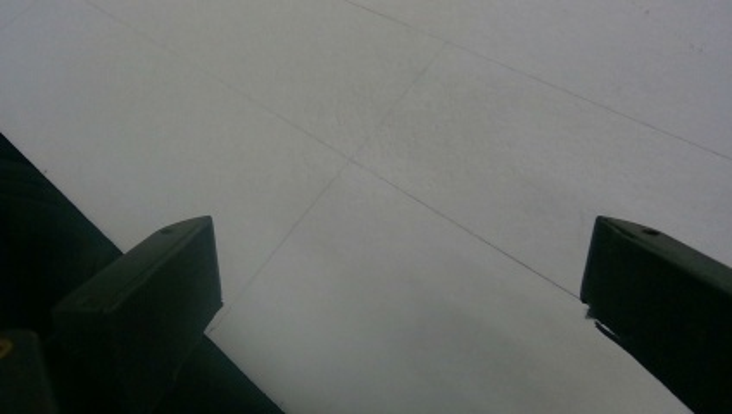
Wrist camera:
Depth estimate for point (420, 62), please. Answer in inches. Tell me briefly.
From where the picture was taken, point (420, 62) is about 8.5 in away.
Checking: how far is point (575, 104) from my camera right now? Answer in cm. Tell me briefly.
Measured from the camera, point (575, 104) is 19.1 cm away.
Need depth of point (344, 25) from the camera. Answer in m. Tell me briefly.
From where the picture was taken, point (344, 25) is about 0.235 m away.
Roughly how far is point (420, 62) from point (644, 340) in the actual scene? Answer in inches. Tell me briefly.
The distance separating point (420, 62) and point (644, 340) is roughly 7.0 in.
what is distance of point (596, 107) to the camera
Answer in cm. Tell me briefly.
The distance from the camera to point (596, 107) is 18.8 cm.
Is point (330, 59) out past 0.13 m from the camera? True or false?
True.
